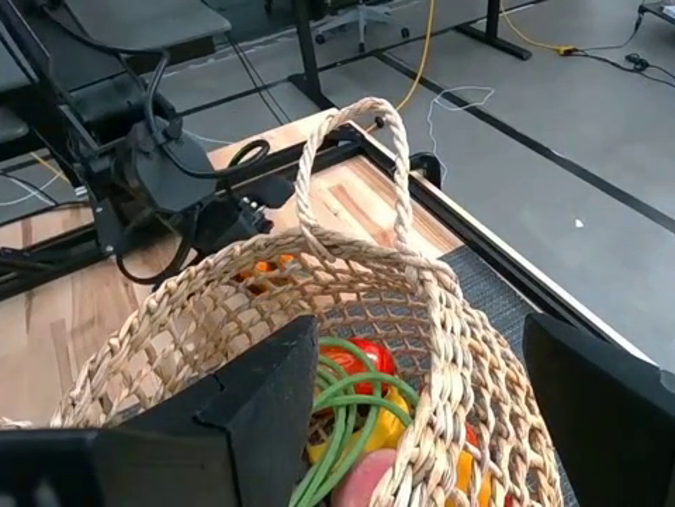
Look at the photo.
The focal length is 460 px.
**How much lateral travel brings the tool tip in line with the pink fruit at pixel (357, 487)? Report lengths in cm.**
Just about 3.1 centimetres left.

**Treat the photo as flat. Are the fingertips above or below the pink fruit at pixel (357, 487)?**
The fingertips appear above the pink fruit at pixel (357, 487) in the photo.

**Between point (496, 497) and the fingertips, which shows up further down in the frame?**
In the frame, point (496, 497) appears further down.

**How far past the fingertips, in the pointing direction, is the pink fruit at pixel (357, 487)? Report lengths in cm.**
16.0 centimetres or so.

